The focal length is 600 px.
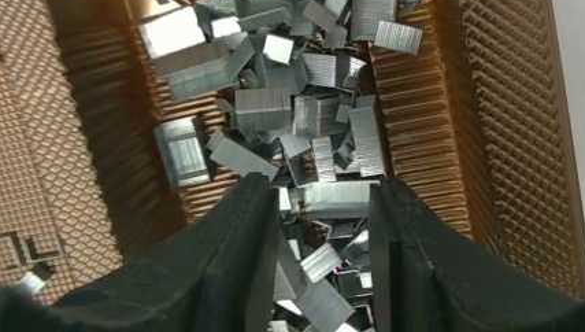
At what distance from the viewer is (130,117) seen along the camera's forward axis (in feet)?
0.58

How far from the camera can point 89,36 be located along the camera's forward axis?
0.16 meters

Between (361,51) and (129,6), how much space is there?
0.236 feet

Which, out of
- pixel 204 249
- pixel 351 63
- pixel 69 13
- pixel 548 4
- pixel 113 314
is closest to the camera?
pixel 113 314

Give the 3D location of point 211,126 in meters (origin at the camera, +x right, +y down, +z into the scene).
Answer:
(-0.026, -0.013, 0.193)

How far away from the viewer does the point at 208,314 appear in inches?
3.59

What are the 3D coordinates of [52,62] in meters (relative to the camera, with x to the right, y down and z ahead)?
(-0.059, -0.026, 0.149)

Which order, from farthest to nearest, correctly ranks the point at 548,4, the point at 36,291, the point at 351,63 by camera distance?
the point at 36,291 > the point at 351,63 > the point at 548,4

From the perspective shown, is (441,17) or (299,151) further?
(299,151)

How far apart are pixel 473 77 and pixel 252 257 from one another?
0.07 metres

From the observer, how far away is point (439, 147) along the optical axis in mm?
184

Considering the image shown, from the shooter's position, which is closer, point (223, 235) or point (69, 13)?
point (223, 235)

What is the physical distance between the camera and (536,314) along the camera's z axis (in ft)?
0.21

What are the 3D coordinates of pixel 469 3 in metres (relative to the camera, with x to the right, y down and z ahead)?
(0.041, -0.038, 0.134)

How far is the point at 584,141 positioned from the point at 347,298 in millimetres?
92

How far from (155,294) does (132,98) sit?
0.371 ft

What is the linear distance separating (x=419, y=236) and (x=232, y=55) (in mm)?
101

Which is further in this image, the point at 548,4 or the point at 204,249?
the point at 548,4

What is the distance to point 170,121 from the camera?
192mm

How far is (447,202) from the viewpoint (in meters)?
0.19

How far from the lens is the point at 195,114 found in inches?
7.56

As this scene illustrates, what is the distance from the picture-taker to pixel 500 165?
14.3cm

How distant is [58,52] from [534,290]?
0.12 meters
